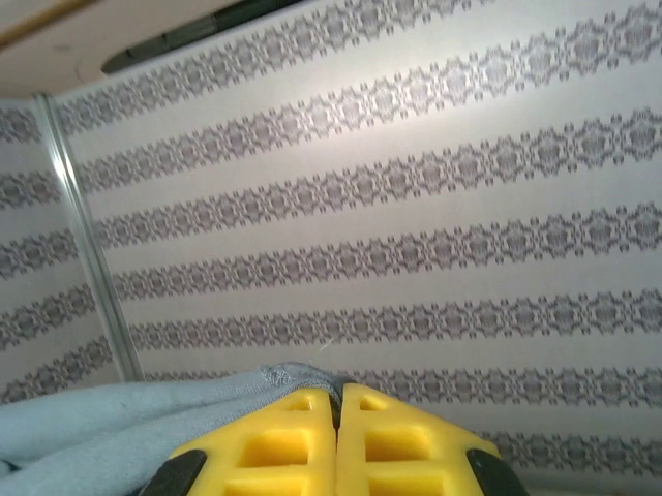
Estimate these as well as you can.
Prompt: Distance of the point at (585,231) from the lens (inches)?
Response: 25 in

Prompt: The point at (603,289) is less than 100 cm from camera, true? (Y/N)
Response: Y

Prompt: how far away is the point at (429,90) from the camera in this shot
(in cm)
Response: 66 cm

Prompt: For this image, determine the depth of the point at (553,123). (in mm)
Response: 606 mm

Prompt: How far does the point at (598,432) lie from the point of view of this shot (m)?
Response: 0.70 m

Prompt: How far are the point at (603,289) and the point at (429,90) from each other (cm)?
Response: 42 cm

